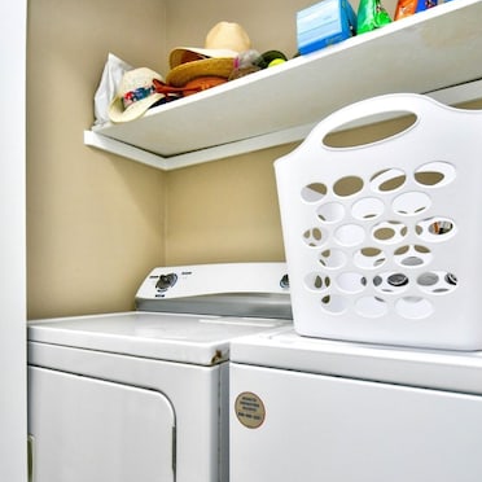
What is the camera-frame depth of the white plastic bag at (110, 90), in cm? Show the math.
Opposite edges: (121, 59), (93, 125)
Real span parallel to the image plane ≈ 26.4 cm
Apparent span = √((121 − 93)² + (125 − 59)²) = 72 px
Focal length ≈ 380 px
Depth = focal length × real span / apparent span = 380 × 26.4 / 72 = 139.3 cm
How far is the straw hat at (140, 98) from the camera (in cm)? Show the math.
Opposite edges: (108, 117), (160, 74)
Real span parallel to the image plane ≈ 23.1 cm
Apparent span = √((160 − 108)² + (117 − 74)²) = 67 px
Depth = focal length × real span / apparent span = 380 × 23.1 / 67 = 131.0 cm
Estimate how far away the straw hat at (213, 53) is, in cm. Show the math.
Opposite edges: (167, 83), (248, 34)
Real span parallel to the image plane ≈ 31.4 cm
Apparent span = √((248 − 167)² + (83 − 34)²) = 95 px
Depth = focal length × real span / apparent span = 380 × 31.4 / 95 = 125.6 cm
